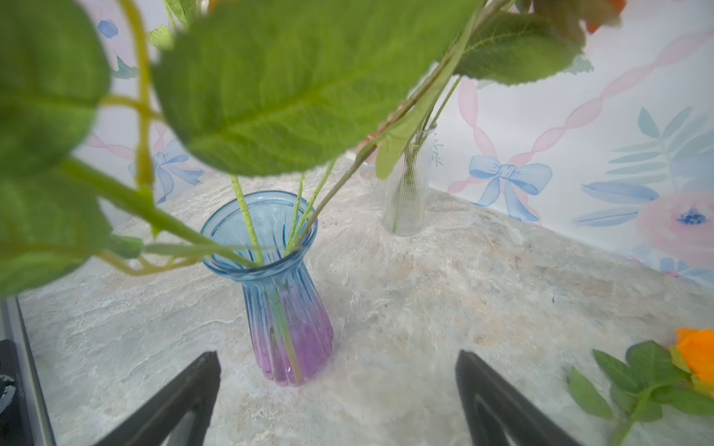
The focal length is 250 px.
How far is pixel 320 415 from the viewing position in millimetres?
302

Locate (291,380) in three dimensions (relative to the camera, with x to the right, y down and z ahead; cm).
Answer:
(-5.8, 18.5, 31.3)

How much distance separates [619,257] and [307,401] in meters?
0.57

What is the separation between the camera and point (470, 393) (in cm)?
8.6

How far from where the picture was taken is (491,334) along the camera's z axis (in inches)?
14.04

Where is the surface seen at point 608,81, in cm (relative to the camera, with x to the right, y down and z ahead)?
(40.1, -19.5, 36.9)

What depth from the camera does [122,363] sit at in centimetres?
35.8

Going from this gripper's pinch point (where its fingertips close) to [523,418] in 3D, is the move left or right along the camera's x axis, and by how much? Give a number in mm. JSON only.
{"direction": "right", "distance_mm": 48}

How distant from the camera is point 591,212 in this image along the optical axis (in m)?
0.46

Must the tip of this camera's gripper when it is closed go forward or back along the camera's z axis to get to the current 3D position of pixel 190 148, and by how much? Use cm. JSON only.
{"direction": "back", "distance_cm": 4.0}

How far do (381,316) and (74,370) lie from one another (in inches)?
17.62

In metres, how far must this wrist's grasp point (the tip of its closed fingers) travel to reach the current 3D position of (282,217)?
0.17

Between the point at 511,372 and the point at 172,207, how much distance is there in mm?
728

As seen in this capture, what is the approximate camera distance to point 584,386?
0.998 ft

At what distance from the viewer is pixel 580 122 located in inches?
16.13

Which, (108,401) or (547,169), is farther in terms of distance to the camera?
(547,169)

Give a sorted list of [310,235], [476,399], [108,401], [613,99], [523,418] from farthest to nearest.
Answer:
1. [613,99]
2. [108,401]
3. [310,235]
4. [476,399]
5. [523,418]

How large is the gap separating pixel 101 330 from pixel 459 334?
0.55 metres

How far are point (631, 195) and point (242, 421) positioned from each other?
667 millimetres

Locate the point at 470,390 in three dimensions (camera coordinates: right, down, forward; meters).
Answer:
(0.046, 0.054, 0.086)

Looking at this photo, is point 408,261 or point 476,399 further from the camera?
point 408,261

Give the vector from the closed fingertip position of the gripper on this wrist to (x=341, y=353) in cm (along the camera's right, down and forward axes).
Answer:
(0.7, 12.2, 25.7)

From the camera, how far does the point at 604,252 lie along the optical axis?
44.7cm

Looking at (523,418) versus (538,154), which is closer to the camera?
(523,418)

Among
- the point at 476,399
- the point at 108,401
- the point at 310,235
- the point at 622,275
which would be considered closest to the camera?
the point at 476,399

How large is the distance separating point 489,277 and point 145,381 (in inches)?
21.11

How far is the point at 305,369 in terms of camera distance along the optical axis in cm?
31.1
